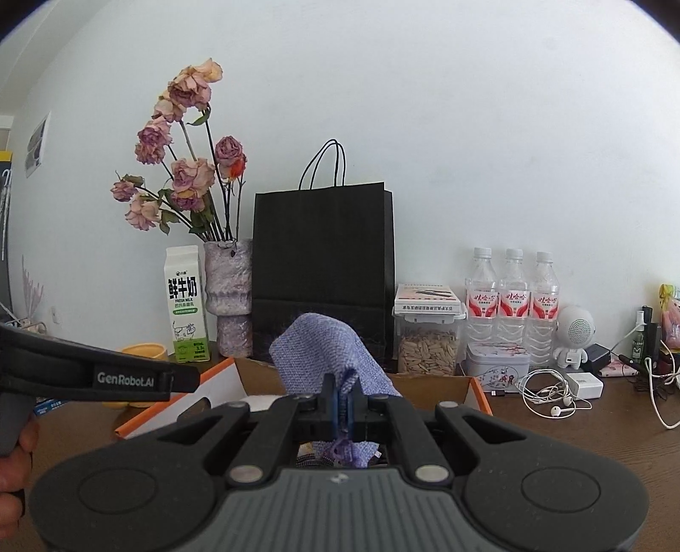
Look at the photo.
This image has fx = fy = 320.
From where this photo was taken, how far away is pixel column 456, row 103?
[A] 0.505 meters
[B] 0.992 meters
[A]
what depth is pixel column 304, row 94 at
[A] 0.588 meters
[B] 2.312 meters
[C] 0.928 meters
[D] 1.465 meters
[A]
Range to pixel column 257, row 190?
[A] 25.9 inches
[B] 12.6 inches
[A]
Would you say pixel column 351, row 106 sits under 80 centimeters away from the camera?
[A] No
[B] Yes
[B]
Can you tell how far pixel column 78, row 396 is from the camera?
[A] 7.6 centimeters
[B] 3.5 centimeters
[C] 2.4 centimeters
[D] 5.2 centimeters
[A]
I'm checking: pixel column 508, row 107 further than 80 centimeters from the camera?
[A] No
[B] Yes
[A]
